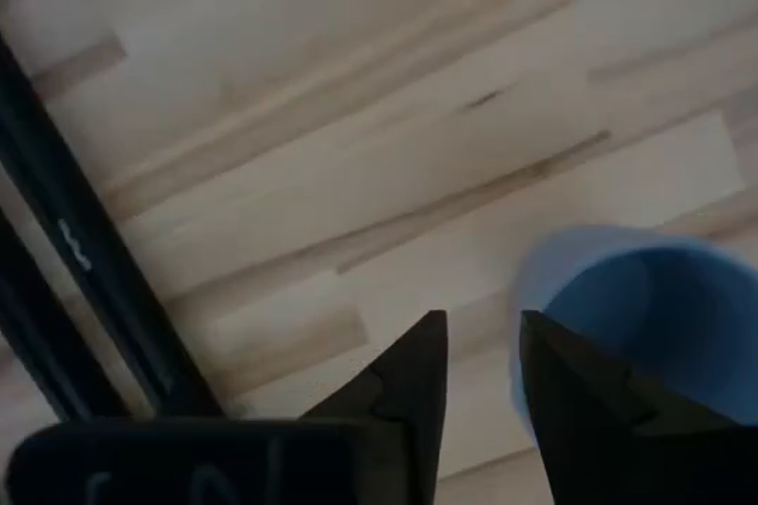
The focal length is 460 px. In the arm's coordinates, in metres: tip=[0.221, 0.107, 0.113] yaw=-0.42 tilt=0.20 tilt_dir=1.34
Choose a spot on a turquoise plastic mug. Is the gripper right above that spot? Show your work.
Turquoise plastic mug: at (653, 293)
Where the gripper would land: (473, 258)
Offset right in the image ≈ 0.091 m
Offset up in the image ≈ -0.017 m
Image right, in the arm's axes = (cos(yaw), sin(yaw)) = (cos(-0.42), sin(-0.42)) = (0.913, -0.408)
Image up, in the arm's axes = (-sin(yaw), cos(yaw)) = (0.408, 0.913)
Move = offset right · image right + offset up · image up = 0.091 · (0.913, -0.408) + (-0.017) · (0.408, 0.913) = (0.076, -0.053) m
New position = tip + move = (0.221, 0.107) + (0.076, -0.053) = (0.297, 0.054) m
Distance to move = √(0.076² + (-0.053)²) = 0.093 m
Lined up (within 0.02 m)? 0.093 ≥ 0.02, so no
